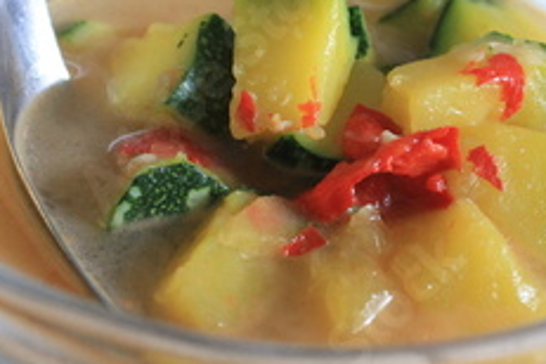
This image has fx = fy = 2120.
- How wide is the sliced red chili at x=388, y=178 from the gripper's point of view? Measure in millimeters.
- ~10 mm
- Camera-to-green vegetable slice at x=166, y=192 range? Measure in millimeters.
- ~324 mm
